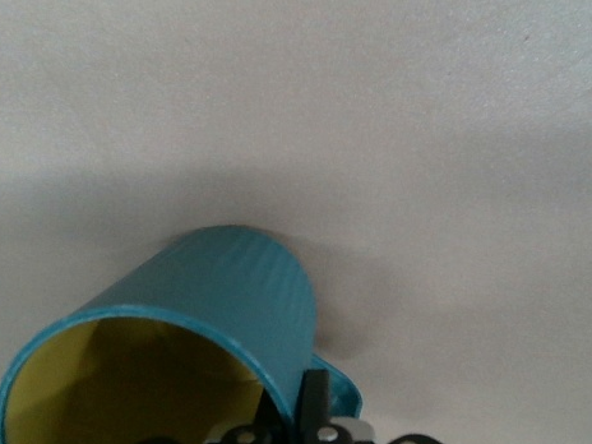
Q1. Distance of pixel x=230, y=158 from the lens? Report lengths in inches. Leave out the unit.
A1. 8.1

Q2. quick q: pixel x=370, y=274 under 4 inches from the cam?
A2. No.

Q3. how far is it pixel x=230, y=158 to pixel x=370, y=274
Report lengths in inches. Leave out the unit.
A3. 3.0

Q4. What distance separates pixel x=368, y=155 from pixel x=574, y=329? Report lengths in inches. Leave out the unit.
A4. 4.7

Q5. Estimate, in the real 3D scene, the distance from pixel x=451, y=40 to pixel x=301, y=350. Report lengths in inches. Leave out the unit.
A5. 5.1

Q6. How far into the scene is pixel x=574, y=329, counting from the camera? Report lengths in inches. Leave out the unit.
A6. 8.1

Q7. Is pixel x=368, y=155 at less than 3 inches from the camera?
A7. No.

